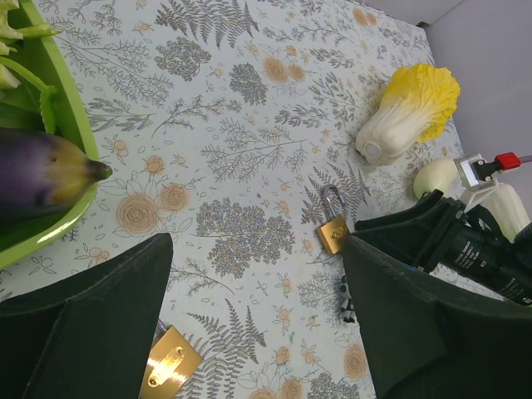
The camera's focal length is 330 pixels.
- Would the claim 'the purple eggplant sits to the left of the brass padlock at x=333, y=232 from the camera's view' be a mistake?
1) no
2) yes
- 1)
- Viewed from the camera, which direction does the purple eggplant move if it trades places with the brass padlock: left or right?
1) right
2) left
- 1)
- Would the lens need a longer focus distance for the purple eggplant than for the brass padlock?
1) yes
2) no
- 2)
